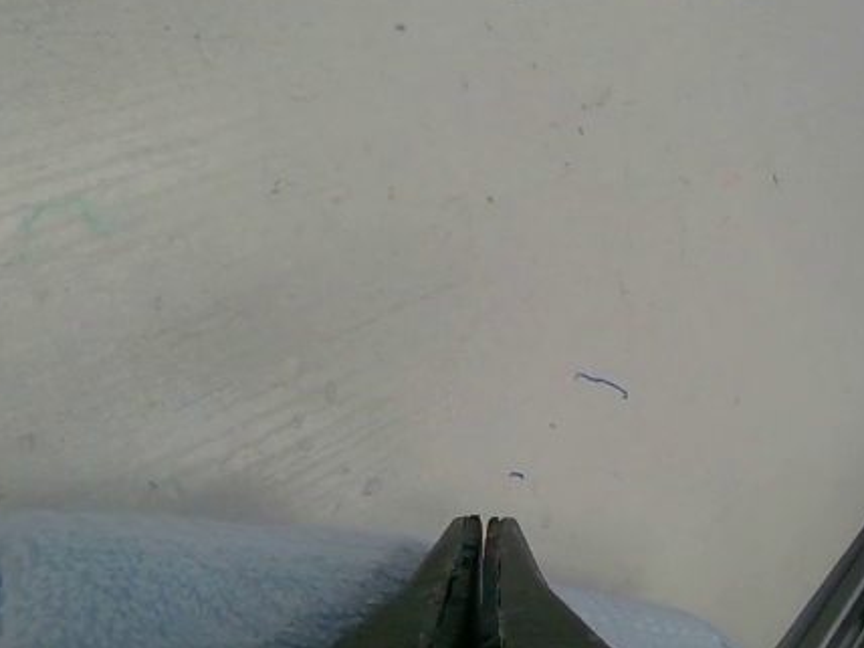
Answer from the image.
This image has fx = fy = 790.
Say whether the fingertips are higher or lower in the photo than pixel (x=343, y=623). higher
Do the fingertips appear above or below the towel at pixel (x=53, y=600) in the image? above
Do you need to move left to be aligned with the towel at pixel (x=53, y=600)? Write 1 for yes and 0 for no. 1
